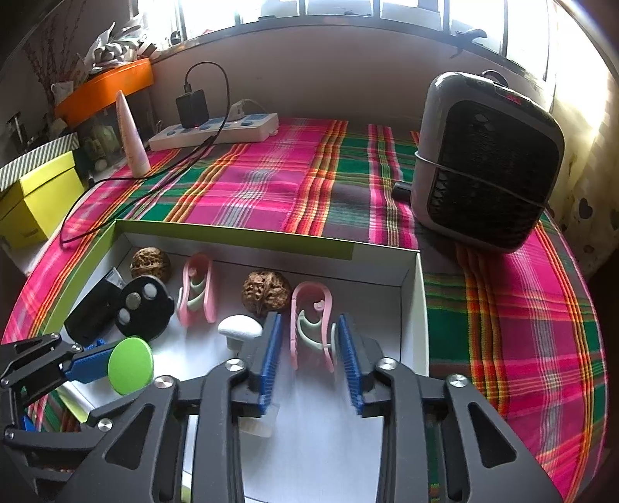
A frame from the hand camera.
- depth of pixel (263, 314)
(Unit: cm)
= 12.2
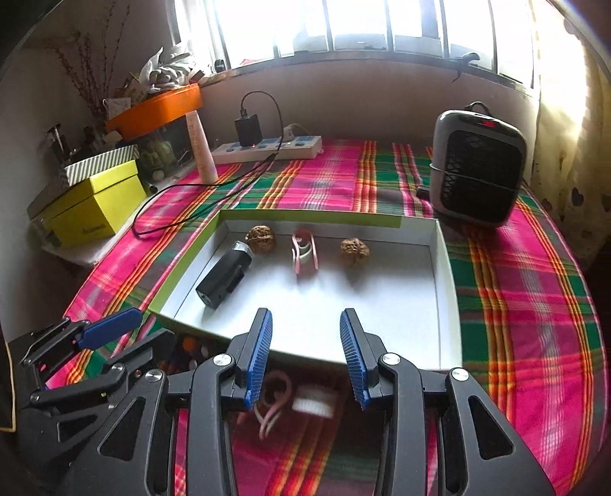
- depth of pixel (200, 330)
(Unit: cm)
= 15.0
